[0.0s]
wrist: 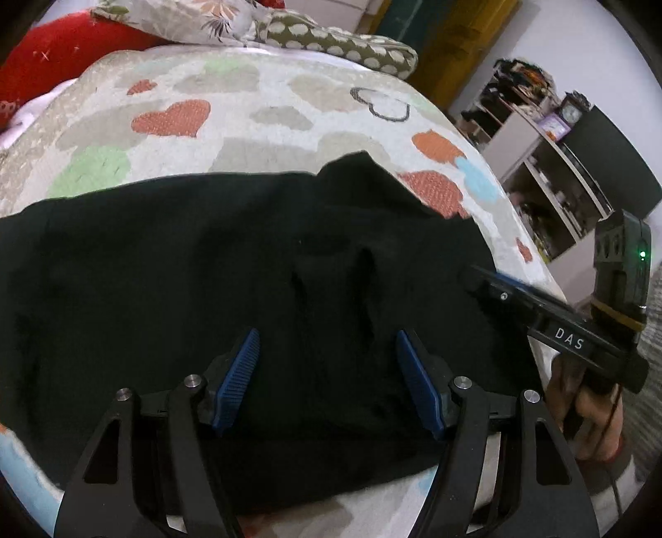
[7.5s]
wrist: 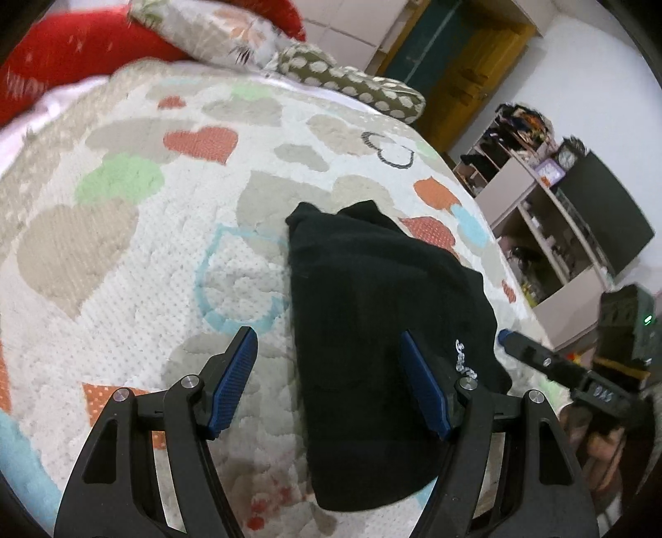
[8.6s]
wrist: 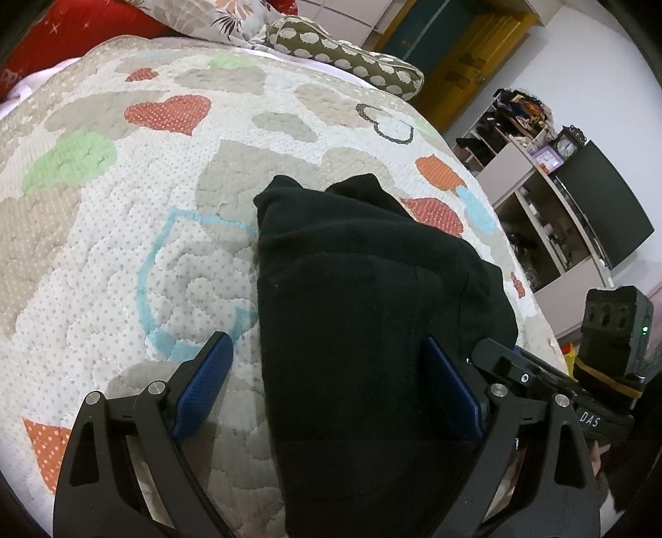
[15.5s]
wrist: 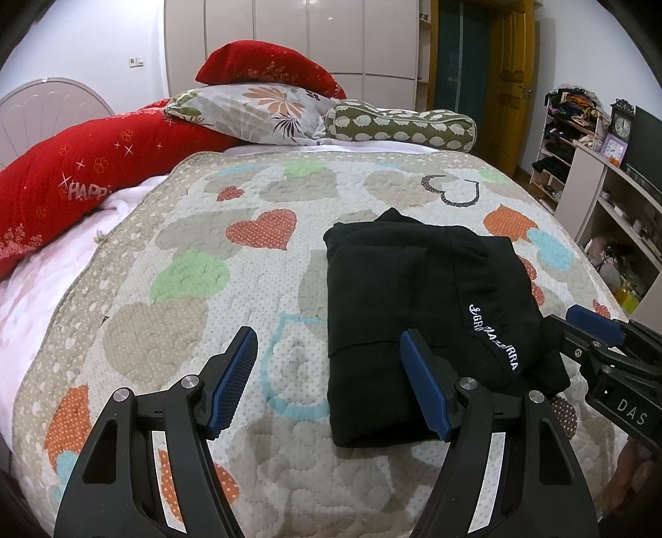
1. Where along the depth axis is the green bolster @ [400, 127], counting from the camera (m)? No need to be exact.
Approximately 0.56m.
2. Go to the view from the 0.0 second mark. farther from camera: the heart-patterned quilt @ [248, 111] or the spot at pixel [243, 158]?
The heart-patterned quilt @ [248, 111].
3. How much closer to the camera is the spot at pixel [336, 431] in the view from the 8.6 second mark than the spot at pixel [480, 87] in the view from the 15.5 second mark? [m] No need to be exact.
1.96m.
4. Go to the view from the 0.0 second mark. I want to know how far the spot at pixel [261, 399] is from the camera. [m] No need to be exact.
Approximately 0.10m.
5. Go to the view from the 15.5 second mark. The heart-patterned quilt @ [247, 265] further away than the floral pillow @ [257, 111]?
Nope.
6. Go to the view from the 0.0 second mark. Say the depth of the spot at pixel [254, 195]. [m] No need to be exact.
Approximately 0.14m.
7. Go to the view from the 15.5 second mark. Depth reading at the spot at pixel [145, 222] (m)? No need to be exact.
Approximately 0.33m.
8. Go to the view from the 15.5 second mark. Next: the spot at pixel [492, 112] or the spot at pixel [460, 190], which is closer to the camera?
The spot at pixel [460, 190].
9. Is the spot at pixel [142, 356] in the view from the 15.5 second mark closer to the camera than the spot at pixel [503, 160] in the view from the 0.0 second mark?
Yep.
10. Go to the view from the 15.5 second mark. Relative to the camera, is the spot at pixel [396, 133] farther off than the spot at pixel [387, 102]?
Nope.
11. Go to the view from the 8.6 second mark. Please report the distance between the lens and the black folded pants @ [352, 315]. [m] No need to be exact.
Approximately 0.10m.
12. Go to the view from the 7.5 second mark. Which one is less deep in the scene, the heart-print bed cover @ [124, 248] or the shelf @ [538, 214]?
The heart-print bed cover.
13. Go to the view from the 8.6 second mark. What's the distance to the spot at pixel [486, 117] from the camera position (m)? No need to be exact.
Approximately 1.54m.
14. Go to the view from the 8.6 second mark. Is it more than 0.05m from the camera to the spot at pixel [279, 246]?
Yep.
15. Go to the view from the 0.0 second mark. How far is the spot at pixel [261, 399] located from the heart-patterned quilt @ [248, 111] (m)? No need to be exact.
Approximately 0.27m.
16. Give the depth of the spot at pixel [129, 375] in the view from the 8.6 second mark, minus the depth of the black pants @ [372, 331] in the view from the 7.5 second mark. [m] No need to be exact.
-0.05m.
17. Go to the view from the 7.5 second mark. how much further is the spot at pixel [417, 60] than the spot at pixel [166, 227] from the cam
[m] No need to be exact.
Approximately 1.92m.
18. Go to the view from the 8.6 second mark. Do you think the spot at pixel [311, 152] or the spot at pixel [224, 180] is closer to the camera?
The spot at pixel [224, 180].
